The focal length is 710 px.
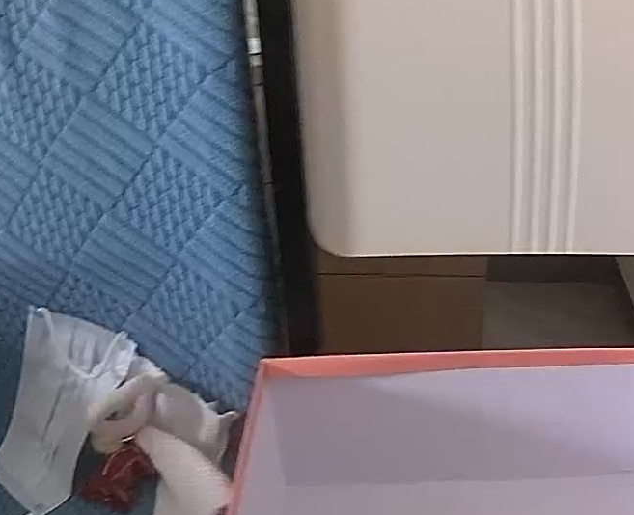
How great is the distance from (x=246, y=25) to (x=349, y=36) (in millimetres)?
59

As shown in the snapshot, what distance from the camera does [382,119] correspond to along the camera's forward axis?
0.418 metres

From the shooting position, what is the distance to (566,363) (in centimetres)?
44.4

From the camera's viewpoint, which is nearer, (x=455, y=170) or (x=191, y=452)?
(x=455, y=170)

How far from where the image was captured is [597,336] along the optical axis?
111.9 cm

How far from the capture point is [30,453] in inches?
21.42

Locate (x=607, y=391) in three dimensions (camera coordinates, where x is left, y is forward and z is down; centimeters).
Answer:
(-19.4, 44.8, 8.4)

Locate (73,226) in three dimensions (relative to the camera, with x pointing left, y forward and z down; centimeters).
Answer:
(16.4, 47.3, -2.5)

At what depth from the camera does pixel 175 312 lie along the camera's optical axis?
0.489m

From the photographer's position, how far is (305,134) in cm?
42.6

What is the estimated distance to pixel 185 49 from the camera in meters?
0.407

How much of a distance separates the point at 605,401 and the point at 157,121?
342mm

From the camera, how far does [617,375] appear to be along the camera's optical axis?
1.451 feet

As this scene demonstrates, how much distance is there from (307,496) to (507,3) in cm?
35.1

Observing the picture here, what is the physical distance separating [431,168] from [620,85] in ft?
0.409

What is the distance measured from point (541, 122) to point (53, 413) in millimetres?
419

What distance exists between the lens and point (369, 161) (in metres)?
0.429

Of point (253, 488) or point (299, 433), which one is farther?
point (299, 433)

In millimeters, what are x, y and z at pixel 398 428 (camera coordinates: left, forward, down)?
(-55, 476, 115)

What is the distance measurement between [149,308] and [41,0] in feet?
0.730
